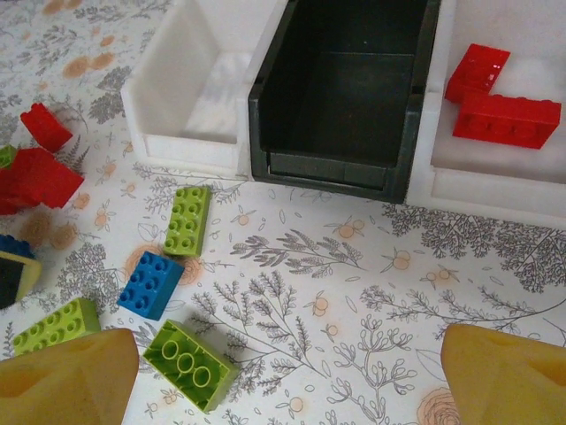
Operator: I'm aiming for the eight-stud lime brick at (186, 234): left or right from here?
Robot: left
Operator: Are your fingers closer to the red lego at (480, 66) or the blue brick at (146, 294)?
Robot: blue brick
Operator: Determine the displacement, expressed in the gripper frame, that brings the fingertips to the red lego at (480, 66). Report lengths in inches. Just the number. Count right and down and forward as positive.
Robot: [6.3, -2.4, 9.1]
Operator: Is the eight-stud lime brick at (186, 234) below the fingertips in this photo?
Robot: no
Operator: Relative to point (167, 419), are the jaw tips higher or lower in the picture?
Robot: higher
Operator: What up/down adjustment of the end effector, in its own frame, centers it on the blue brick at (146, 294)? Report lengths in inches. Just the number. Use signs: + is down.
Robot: 4.1
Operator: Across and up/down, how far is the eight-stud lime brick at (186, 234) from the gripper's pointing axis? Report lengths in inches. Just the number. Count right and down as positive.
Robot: [-3.4, 2.8]
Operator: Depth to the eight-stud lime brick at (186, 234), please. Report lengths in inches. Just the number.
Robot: 11.8
